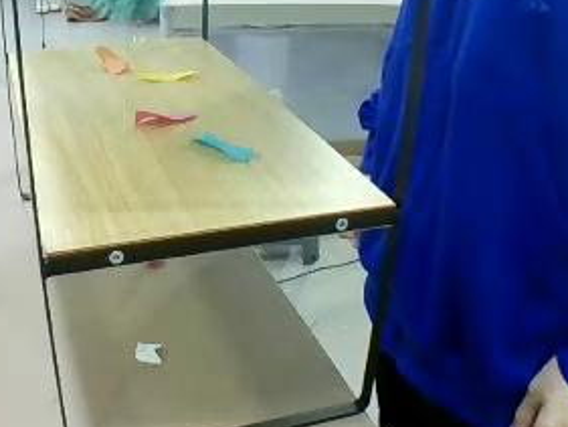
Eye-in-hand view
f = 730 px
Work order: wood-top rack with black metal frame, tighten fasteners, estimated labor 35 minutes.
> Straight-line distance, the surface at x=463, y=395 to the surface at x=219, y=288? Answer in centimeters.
23.6
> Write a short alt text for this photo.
Four colorful strips lie on a wood-topped rack with a black metal frame, beside a person in a blue top.
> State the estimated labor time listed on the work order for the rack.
The work order lists an estimated labor time of 35 minutes.
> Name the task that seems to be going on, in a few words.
Possibly clearing scraps off a rack.
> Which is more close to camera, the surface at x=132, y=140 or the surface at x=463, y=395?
surface at x=132, y=140
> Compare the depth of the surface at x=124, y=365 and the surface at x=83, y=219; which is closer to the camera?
surface at x=83, y=219
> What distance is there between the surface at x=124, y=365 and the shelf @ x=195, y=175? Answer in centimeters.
17.2
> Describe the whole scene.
A two-level rack with a black metal frame has orange, yellow, red and blue strips scattered on its light wood upper surface, and a small white scrap on the lower one. A person in a bright blue top and dark bottoms stands on the right, with the face out of view. Behind the rack are a pale table or counter and some teal material near the top left.
